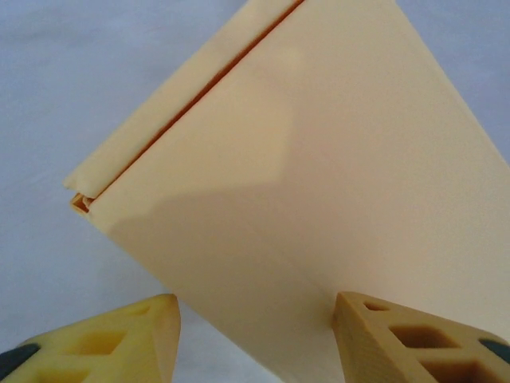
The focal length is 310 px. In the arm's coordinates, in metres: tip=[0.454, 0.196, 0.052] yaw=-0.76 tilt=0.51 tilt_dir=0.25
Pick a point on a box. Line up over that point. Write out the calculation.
Box: pixel (319, 159)
Spot straight below the gripper: (256, 310)
Offset right in the image ≈ 0.016 m
Offset up in the image ≈ 0.044 m
Image right, in the arm's axes = (cos(yaw), sin(yaw)) = (cos(-0.76), sin(-0.76)) = (0.725, -0.689)
Image up, in the arm's axes = (-sin(yaw), cos(yaw)) = (0.689, 0.725)
Move = offset right * image right + offset up * image up = 0.016 * (0.725, -0.689) + 0.044 * (0.689, 0.725) = (0.042, 0.021) m
Target = tip + move = (0.454, 0.196) + (0.042, 0.021) = (0.496, 0.217) m
Distance to move = sqrt(0.042^2 + 0.021^2) = 0.047 m
Lined up to begin with (within 0.02 m)? 0.047 >= 0.02, so no
